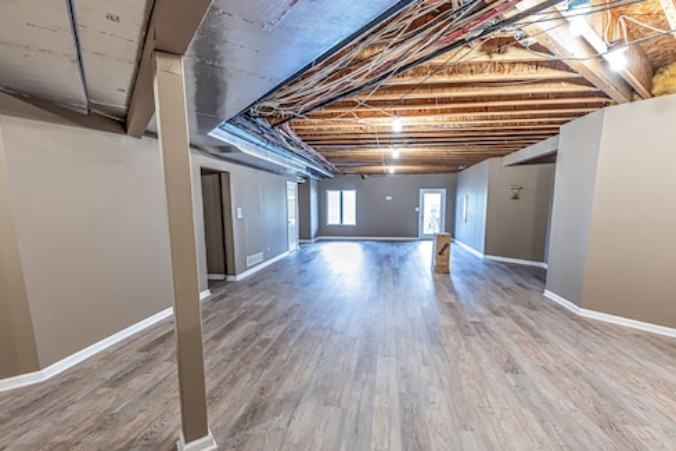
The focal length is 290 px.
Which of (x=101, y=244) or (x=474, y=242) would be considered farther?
(x=474, y=242)

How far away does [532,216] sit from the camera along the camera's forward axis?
5697mm

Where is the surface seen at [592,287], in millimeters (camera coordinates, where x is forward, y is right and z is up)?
(3026, 2902, -709)

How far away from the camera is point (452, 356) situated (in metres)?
2.39

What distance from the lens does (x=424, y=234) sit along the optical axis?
9292mm

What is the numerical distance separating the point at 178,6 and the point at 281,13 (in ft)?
1.26

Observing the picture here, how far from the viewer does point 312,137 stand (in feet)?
14.3

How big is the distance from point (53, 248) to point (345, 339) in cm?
246

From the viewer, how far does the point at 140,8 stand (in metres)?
1.21

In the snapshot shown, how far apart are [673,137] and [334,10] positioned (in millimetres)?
3415

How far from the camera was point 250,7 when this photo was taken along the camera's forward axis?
1250mm

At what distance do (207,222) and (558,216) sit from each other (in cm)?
526

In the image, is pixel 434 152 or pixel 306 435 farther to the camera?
pixel 434 152

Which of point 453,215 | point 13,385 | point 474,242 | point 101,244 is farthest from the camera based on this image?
point 453,215

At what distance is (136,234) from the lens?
3127 mm

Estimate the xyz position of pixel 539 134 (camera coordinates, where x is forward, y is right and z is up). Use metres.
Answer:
(4.19, 3.06, 1.34)

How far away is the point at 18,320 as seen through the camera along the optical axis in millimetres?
2238

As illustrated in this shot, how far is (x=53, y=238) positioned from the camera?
2430mm

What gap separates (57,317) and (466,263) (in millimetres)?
6059

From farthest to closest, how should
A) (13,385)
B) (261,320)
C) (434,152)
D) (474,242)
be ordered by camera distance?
(474,242), (434,152), (261,320), (13,385)

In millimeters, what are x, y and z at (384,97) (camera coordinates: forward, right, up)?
(2842, 477, 1217)

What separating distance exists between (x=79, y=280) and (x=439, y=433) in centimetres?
300
